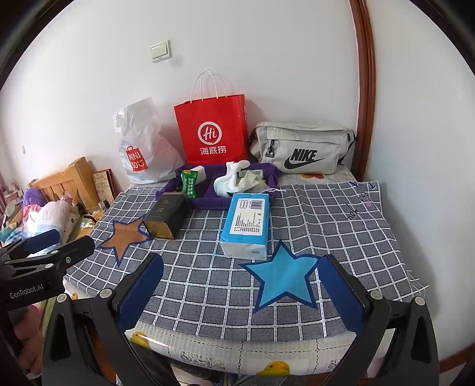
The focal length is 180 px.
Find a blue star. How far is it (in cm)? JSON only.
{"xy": [282, 275], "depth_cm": 32.5}
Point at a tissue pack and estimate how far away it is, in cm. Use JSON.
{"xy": [243, 239], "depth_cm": 34.3}
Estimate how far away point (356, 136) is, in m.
0.646
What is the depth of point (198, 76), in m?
0.564
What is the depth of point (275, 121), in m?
0.662
